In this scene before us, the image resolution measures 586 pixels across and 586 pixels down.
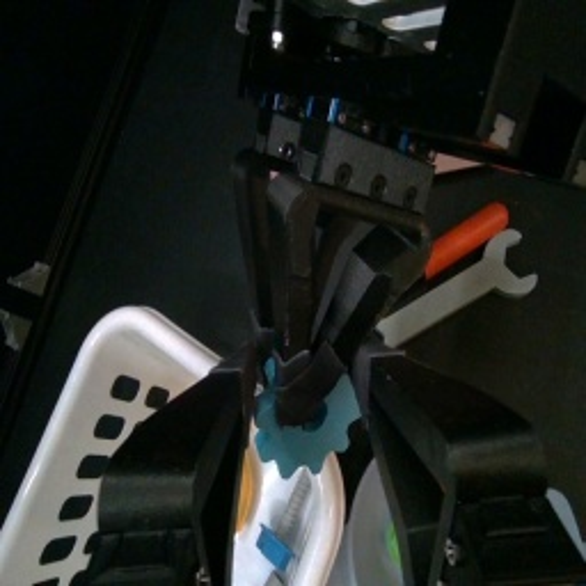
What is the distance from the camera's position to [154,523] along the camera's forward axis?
2.72 inches

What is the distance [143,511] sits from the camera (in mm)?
69

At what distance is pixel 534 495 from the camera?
71mm

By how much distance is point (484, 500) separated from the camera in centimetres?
7.1

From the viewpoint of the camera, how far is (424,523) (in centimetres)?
10.1

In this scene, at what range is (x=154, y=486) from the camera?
7.0 centimetres

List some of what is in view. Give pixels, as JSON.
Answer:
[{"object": "blue gear", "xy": [307, 447]}]

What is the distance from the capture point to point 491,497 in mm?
71

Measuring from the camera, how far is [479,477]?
7.1 centimetres
